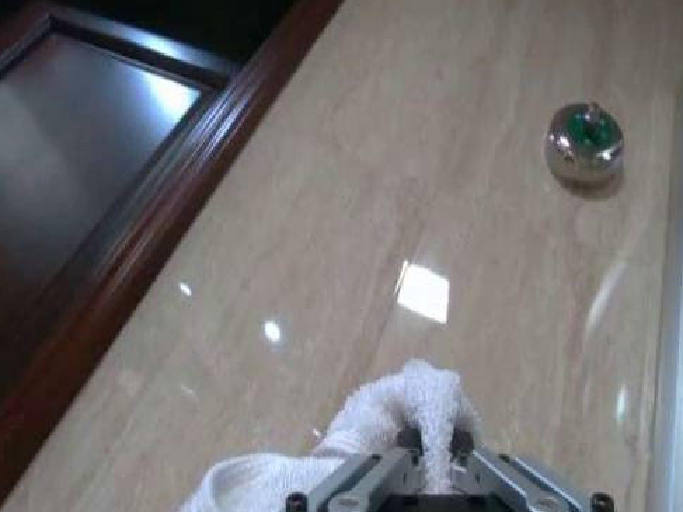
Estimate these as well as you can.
To grasp the metal knob at [585, 142], the gripper must open about 0.089 m.
